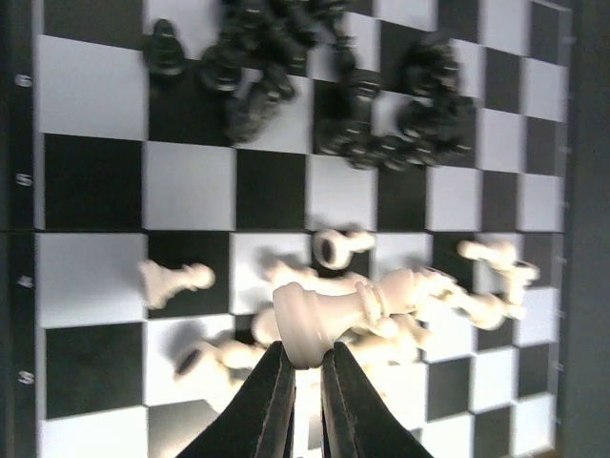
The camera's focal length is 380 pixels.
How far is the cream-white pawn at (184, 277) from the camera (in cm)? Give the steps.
Physical size: about 2.3 cm
Endpoints: (144, 286), (212, 271)
Apparent size = sqrt((212 - 144)^2 + (286 - 271)^2) = 70 px
Depth = focal length * physical size / apparent size = 380 * 2.3 / 70 = 12.5 cm
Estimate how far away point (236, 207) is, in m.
0.145
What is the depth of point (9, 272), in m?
0.119
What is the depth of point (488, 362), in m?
0.198
